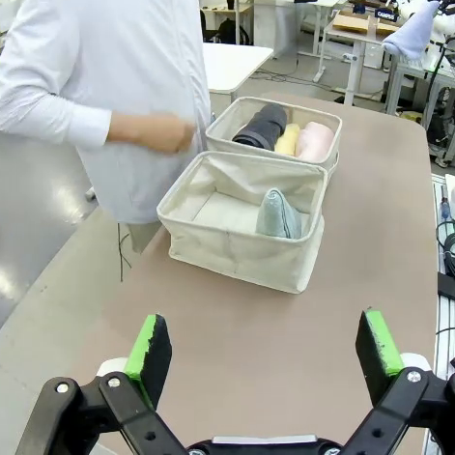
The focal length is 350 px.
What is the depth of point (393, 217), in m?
0.774
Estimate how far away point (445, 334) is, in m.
0.718
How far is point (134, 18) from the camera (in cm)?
56.9
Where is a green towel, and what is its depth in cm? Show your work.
Position in the image: (278, 220)
Opposite edges: (278, 235), (283, 195)
Apparent span = √((283 - 278)² + (235 - 195)²) = 40 px
Real span ≈ 6.7 cm
Distance = focal length × real span / apparent span = 350 × 6.7 / 40 = 58.6 cm
